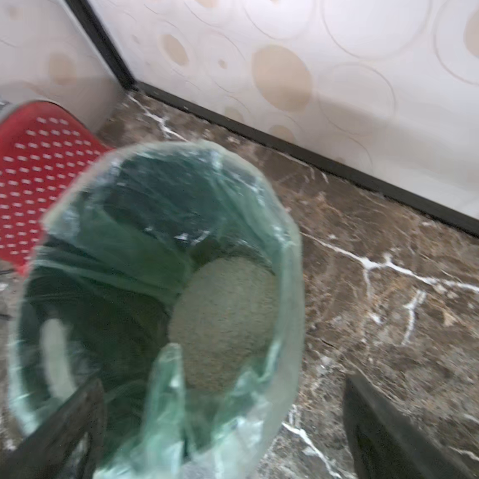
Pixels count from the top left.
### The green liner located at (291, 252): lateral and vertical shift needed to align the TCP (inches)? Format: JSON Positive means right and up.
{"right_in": 1.5, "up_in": 0.2}

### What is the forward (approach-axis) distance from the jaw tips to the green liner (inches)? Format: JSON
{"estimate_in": 3.0}

